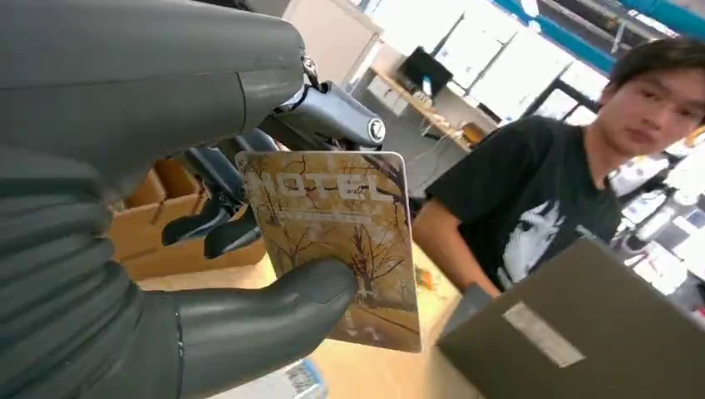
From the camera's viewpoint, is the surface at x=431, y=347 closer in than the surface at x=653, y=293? no
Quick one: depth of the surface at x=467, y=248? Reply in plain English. Looks like 29 inches.
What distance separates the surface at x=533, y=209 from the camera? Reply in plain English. I'd estimate 27 inches.
